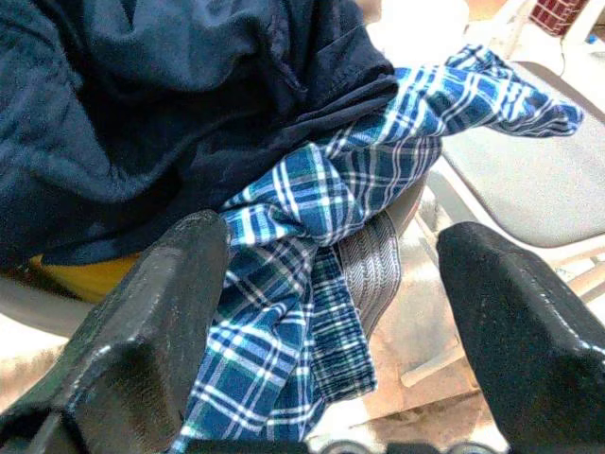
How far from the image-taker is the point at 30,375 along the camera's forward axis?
67.7 cm

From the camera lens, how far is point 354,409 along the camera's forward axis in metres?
0.69

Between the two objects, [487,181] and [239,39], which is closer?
[239,39]

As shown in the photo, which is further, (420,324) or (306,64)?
(420,324)

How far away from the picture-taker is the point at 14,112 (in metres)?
0.12

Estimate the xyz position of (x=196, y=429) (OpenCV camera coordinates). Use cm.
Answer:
(-3.7, 7.0, 12.7)

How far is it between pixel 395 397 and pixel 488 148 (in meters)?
0.48

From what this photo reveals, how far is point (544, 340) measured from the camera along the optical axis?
0.06 meters

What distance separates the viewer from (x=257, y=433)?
5.23 inches

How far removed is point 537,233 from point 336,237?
368mm

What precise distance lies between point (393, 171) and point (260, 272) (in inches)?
2.94

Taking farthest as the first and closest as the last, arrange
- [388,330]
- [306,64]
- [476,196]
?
1. [388,330]
2. [476,196]
3. [306,64]

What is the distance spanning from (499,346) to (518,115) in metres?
0.14

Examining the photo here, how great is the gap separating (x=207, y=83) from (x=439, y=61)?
11.2cm

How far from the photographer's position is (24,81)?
11.9cm

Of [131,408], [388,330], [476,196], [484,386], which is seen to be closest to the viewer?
[131,408]

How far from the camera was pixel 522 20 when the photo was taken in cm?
63.4

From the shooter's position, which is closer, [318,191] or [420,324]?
[318,191]

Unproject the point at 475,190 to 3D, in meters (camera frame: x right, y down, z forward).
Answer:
(0.201, -0.038, 0.447)

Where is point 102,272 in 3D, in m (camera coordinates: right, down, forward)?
(-0.095, 0.023, 0.176)

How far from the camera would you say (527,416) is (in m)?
0.07

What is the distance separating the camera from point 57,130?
123 mm

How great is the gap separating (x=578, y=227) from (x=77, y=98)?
0.50 metres
